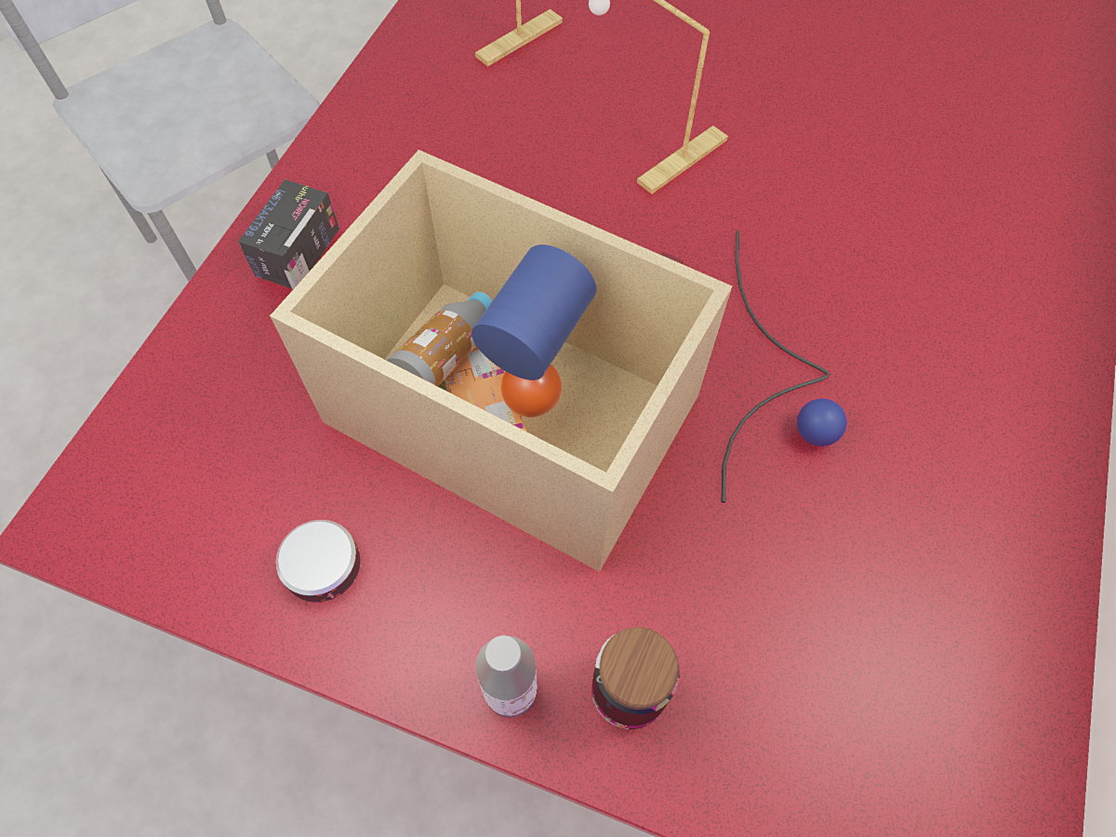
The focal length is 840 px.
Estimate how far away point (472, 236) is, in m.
0.99
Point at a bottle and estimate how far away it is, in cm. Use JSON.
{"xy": [442, 340], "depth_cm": 90.0}
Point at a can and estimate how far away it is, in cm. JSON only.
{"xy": [318, 561], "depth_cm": 89.6}
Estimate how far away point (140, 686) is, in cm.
164.8
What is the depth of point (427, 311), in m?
1.09
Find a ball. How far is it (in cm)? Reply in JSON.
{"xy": [821, 422], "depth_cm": 96.3}
